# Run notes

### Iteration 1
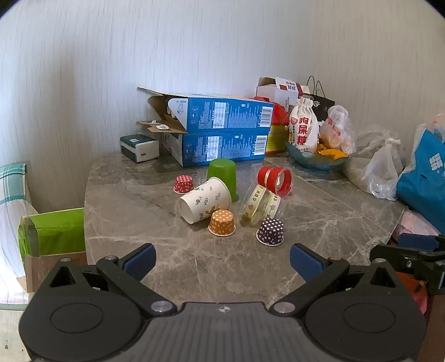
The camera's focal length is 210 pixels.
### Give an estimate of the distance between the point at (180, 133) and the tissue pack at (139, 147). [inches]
5.9 inches

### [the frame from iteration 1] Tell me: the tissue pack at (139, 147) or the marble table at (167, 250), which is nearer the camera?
The marble table

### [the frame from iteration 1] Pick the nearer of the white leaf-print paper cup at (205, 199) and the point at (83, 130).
The white leaf-print paper cup at (205, 199)


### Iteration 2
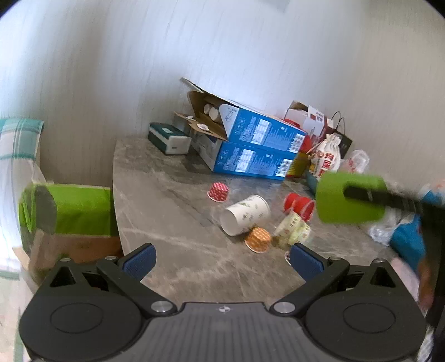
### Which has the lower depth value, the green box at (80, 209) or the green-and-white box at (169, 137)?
The green box


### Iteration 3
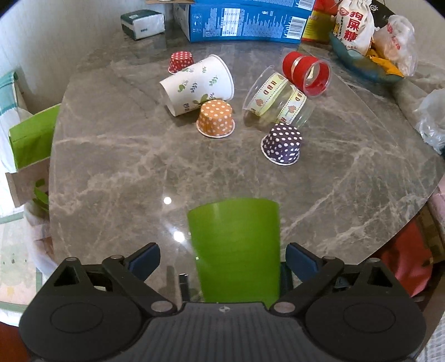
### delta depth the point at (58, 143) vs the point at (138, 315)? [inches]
6.9 inches


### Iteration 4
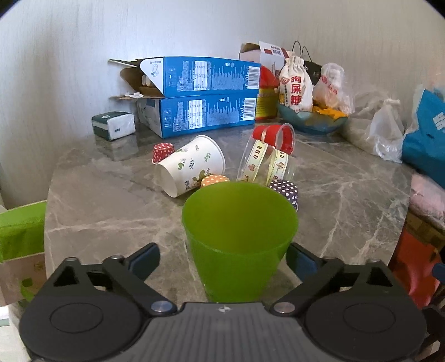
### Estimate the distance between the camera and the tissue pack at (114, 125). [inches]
18.7 inches

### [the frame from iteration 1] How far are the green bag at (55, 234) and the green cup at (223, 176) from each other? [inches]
15.1 inches


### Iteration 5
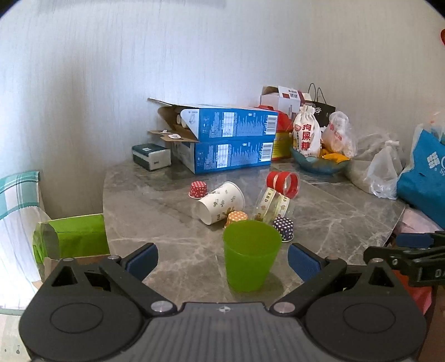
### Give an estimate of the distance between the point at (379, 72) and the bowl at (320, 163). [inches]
26.4 inches

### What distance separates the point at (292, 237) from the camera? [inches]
14.8 inches

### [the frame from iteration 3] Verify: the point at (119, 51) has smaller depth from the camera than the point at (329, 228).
Nope

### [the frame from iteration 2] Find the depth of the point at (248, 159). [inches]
24.8 inches

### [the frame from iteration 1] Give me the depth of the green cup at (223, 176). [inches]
16.4 inches

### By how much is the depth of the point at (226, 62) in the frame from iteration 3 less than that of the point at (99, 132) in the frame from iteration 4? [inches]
7.1 inches

